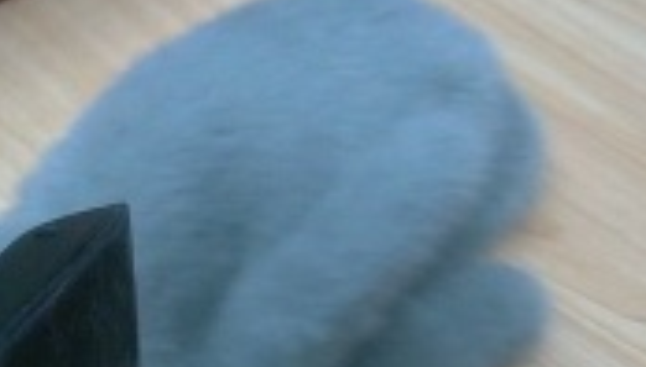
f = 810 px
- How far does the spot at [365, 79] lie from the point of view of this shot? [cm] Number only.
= 21.1
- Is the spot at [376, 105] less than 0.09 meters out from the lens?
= No.
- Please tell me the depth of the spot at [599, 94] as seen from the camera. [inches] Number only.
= 11.8
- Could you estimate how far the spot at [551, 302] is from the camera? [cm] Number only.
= 23.9
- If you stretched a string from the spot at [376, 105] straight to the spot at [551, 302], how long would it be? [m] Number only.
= 0.084
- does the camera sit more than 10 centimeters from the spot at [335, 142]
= Yes.
